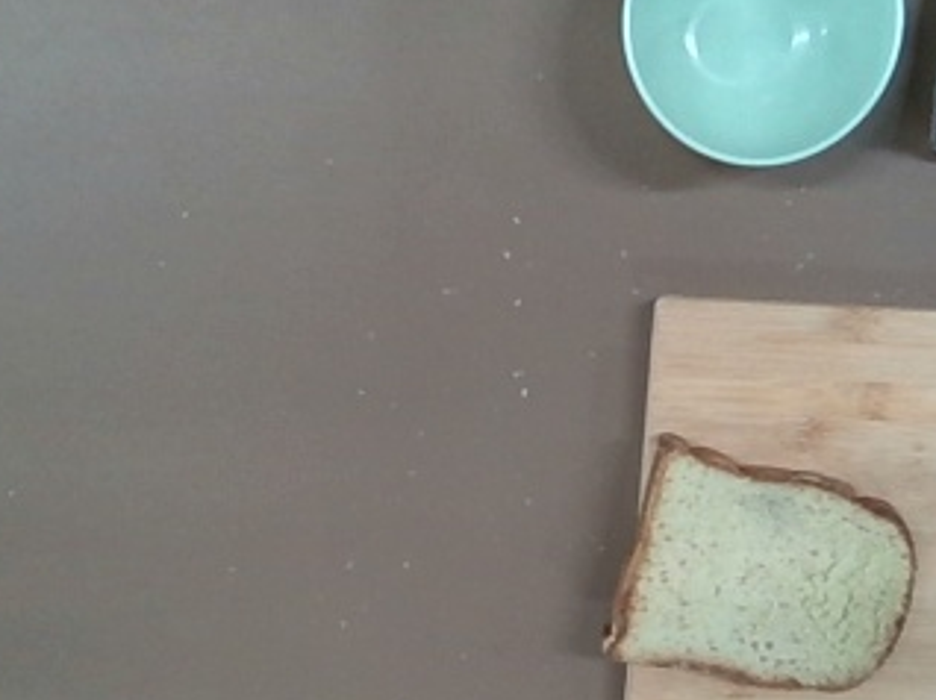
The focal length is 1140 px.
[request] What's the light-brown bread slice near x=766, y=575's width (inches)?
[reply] It measures about 5.4 inches.
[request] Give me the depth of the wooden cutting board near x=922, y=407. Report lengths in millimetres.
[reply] The depth is 561 millimetres.
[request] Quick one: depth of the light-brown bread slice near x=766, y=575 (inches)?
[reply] 22.0 inches, roughly.
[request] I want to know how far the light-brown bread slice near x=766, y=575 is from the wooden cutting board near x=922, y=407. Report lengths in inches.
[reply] Just about 4.4 inches.
